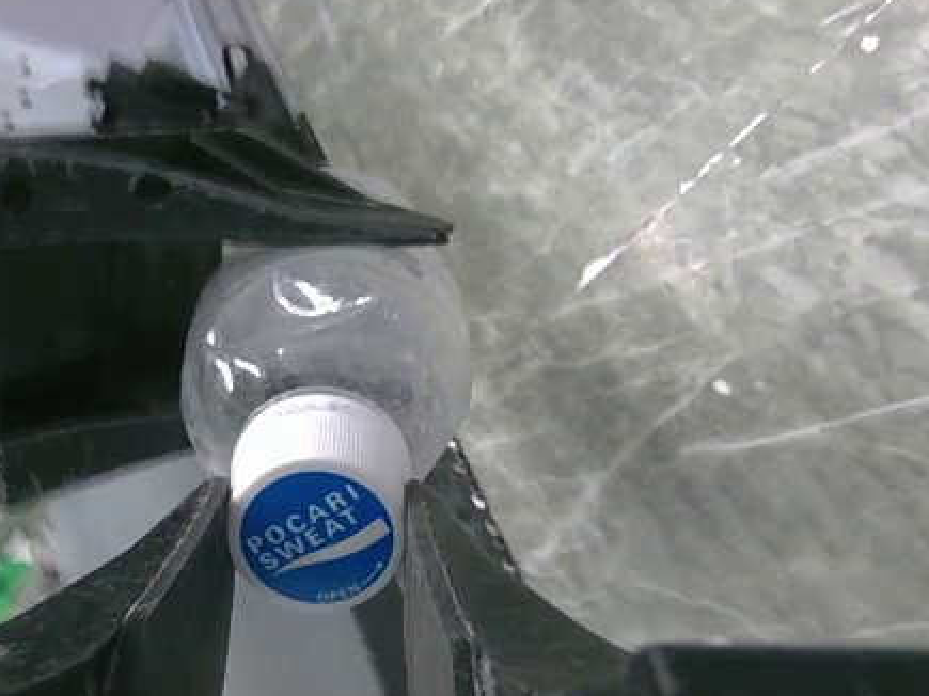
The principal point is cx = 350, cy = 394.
Roughly where is the bottle relative to the camera, in cm? Use x right, y down, z forward for the axes and give x, y, z. (-1.2, 0.4, 14.8)
